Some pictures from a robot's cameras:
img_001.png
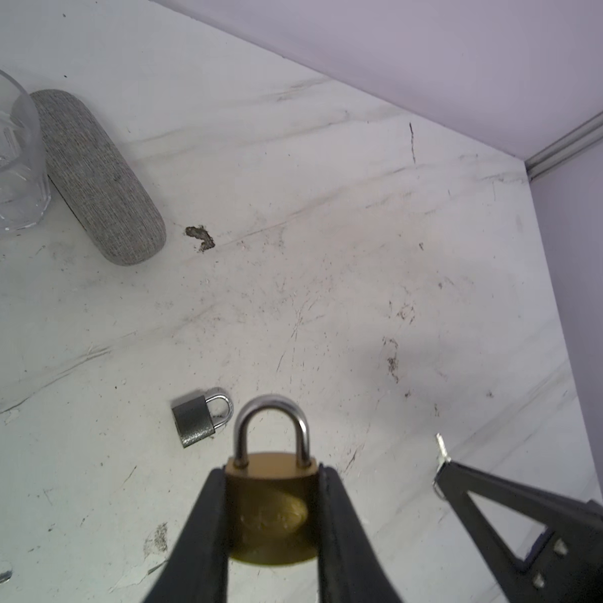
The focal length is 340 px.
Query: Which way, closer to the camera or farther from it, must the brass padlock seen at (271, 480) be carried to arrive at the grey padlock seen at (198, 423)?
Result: Farther
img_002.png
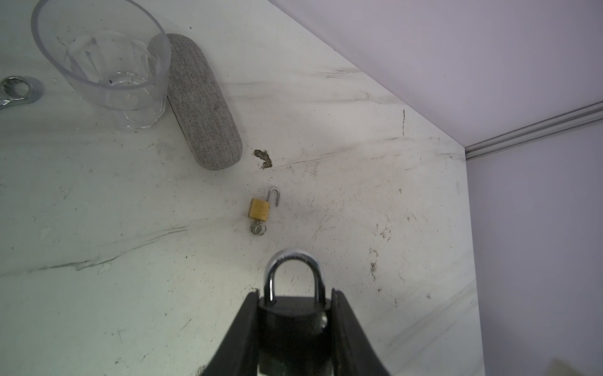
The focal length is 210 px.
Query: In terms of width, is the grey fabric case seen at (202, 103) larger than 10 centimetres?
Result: No
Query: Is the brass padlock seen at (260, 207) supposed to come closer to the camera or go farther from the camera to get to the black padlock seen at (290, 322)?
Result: Closer
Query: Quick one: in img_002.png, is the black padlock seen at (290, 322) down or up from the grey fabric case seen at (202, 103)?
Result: Down
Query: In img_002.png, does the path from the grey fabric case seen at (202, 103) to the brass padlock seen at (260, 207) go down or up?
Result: Down
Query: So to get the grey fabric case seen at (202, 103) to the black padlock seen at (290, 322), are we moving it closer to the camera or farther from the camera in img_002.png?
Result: Closer
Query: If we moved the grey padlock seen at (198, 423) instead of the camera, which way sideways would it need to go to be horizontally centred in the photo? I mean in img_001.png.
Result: Right
